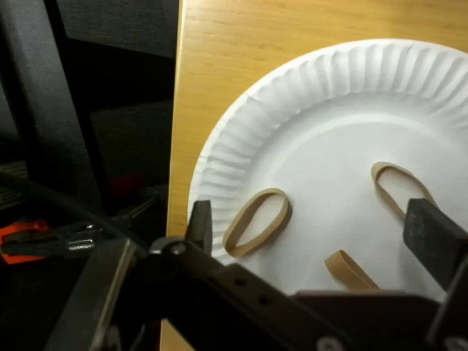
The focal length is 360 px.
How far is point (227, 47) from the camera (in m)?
0.222
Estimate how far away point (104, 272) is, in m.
0.102
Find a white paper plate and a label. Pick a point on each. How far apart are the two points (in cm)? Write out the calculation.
White paper plate: at (403, 103), depth ≈ 21.1 cm
Label: at (3, 199), depth ≈ 22.4 cm
Difference across the image ≈ 25.2 cm
Depth difference = 22.4 - 21.1 = 1.3 cm
Distance = sqrt(difference across the image^2 + depth difference^2) = sqrt(25.2^2 + 1.3^2) = 25.2 cm
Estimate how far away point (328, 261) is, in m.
0.239
